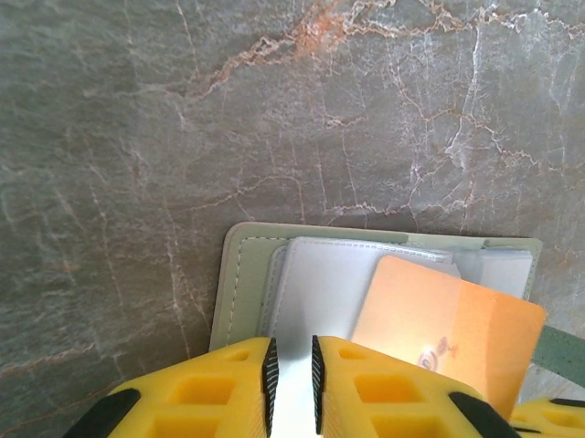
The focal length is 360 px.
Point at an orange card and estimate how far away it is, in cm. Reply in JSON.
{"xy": [463, 330], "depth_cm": 11.4}
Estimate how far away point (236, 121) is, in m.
0.08
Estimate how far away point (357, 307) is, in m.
0.11
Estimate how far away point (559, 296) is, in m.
0.20
